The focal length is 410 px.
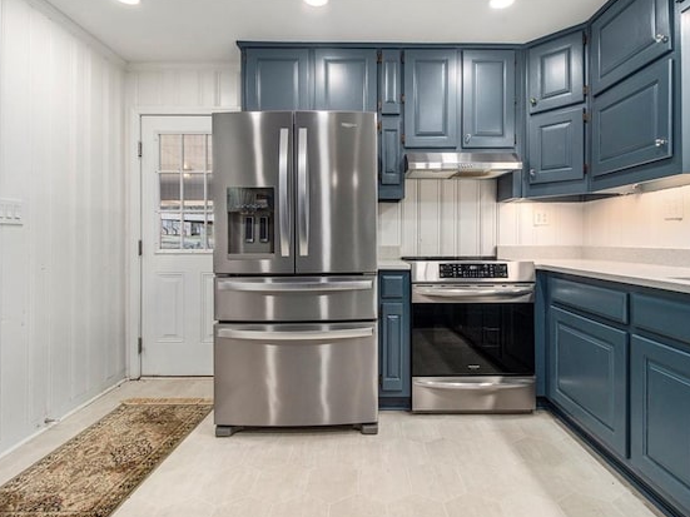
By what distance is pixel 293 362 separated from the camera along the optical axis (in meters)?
2.23

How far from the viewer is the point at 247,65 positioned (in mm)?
2734

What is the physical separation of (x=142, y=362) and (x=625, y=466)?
3198 mm

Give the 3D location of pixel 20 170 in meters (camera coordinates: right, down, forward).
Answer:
(-1.69, -0.46, 2.22)

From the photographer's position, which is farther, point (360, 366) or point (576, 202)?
point (576, 202)

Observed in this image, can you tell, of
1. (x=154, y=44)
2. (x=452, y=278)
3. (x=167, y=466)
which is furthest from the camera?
(x=154, y=44)

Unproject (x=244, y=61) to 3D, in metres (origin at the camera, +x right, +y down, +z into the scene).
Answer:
(-0.65, -1.29, 2.74)

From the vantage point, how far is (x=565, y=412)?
226 cm

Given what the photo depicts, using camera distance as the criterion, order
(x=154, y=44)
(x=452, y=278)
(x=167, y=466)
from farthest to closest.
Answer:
(x=154, y=44) > (x=452, y=278) > (x=167, y=466)

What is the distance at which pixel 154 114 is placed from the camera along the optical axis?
10.6 feet

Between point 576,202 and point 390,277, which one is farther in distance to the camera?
point 576,202

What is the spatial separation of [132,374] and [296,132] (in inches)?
91.8

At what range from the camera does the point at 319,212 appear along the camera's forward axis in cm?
223

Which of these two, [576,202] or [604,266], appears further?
[576,202]

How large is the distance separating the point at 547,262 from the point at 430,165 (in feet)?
3.15

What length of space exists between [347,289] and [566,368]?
1278mm

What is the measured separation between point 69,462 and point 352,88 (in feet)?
8.53

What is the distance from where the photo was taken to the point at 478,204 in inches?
119

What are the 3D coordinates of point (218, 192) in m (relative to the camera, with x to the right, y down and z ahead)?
(-0.68, -0.36, 2.25)

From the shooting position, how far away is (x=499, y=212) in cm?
302

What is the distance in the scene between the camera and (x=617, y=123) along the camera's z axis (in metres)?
2.16

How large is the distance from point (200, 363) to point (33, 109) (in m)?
1.98

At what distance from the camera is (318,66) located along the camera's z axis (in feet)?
8.89
